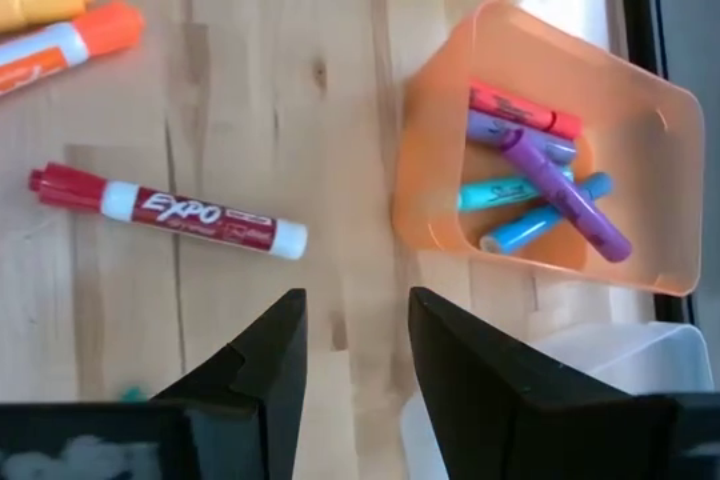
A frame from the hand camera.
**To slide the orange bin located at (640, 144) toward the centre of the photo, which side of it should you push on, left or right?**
right

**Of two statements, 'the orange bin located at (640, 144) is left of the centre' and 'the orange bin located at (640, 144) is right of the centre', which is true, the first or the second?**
the second

